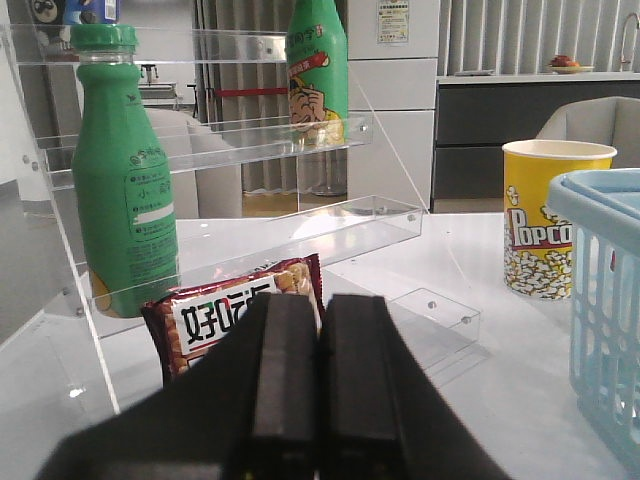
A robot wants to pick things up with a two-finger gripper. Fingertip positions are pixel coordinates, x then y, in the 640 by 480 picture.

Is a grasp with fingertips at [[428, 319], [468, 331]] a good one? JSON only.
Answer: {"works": false, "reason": "finger_hits_object"}

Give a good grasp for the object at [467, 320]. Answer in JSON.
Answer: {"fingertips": [[447, 323], [487, 336]]}

